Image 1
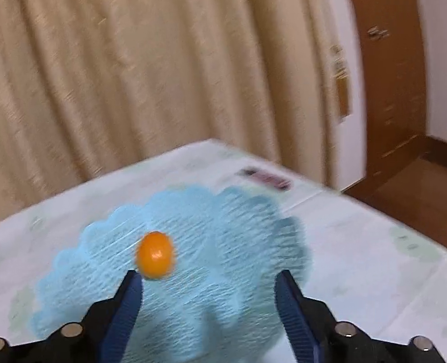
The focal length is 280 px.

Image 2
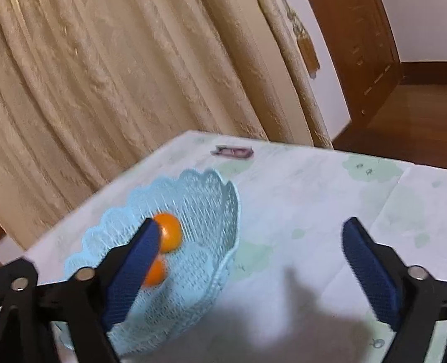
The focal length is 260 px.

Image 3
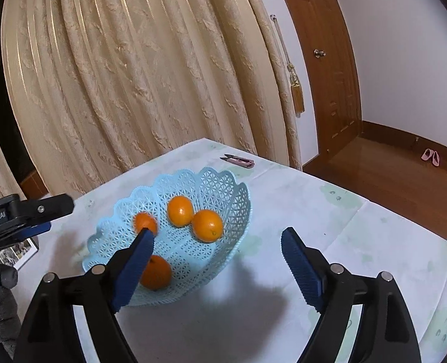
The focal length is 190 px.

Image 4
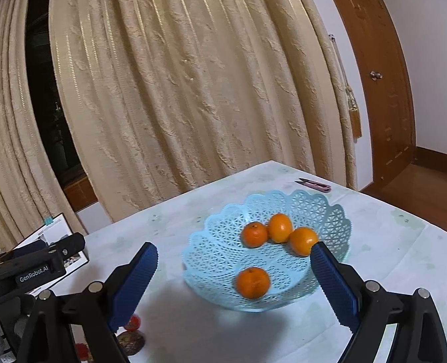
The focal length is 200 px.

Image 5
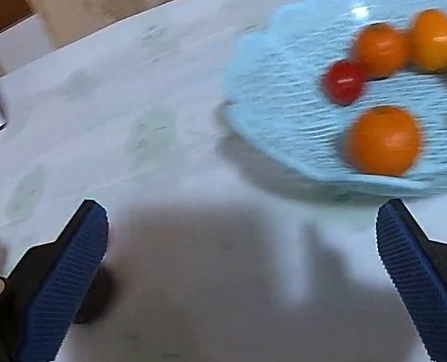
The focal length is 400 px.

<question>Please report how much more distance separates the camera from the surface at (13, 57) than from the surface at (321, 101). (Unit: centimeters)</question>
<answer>51.9 cm</answer>
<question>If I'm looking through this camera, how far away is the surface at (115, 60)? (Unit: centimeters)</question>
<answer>45.0 cm</answer>
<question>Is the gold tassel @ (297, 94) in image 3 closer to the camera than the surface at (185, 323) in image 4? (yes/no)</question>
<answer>No</answer>
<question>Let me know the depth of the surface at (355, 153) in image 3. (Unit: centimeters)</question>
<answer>157.0 cm</answer>
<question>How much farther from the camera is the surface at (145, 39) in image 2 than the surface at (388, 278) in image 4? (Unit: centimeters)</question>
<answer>51.9 cm</answer>
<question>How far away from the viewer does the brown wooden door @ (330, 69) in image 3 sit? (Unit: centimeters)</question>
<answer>122.2 cm</answer>
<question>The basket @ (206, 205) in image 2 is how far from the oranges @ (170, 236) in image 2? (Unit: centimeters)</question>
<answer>4.8 cm</answer>
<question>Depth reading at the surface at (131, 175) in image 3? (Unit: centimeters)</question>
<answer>47.6 cm</answer>
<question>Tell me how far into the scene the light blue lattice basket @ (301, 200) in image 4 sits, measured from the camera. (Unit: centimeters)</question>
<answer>29.8 cm</answer>
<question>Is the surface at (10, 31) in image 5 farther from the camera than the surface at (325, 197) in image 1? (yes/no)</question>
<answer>Yes</answer>
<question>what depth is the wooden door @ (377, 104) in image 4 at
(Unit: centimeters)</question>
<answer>111.8 cm</answer>
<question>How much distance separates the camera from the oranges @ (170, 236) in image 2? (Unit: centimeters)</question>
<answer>25.0 cm</answer>
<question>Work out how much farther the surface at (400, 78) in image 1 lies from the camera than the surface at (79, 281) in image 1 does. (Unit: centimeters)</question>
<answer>118.3 cm</answer>
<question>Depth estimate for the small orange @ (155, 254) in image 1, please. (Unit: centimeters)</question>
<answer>22.7 cm</answer>
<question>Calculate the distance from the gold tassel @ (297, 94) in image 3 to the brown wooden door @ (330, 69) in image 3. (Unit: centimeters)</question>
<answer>61.4 cm</answer>
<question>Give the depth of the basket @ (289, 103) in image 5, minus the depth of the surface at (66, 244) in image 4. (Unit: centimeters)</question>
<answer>10.5 cm</answer>
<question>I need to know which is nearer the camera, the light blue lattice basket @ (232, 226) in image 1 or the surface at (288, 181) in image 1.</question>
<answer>The light blue lattice basket @ (232, 226) in image 1</answer>
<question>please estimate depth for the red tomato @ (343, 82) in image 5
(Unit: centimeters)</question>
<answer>23.8 cm</answer>
